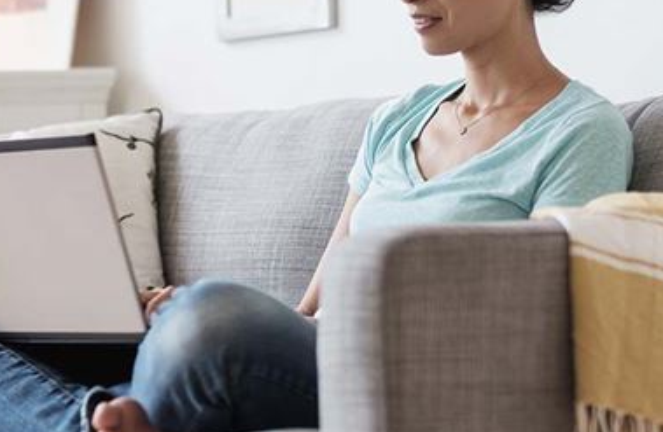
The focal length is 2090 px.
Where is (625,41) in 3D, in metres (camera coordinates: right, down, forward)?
(0.43, -0.25, 3.06)

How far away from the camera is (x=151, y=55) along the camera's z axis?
12.7ft

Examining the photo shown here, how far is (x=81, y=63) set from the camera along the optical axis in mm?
4028

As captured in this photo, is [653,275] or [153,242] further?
[153,242]

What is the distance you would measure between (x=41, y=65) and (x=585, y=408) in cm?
211

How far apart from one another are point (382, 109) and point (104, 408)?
779mm

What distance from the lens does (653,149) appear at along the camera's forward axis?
251 centimetres

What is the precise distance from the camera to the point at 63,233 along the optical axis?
7.49 feet

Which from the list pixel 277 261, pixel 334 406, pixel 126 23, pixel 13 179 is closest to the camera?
pixel 334 406

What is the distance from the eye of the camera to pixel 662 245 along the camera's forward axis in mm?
2073

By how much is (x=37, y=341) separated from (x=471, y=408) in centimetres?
63

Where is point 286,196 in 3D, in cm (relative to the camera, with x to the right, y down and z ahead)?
(-6, -3, 297)

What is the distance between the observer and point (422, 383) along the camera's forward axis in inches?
78.2

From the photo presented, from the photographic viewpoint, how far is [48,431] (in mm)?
2308

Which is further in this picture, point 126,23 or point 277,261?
point 126,23

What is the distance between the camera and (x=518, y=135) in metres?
2.50

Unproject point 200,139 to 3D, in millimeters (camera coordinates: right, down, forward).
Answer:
(-201, -118, 3193)

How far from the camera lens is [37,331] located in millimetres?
2424

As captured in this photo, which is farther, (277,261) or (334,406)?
(277,261)

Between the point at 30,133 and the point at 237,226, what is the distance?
37cm

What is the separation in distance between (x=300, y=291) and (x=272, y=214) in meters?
0.13

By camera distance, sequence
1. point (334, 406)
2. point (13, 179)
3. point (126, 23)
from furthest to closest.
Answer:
point (126, 23) > point (13, 179) > point (334, 406)

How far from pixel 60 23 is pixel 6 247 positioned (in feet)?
5.28
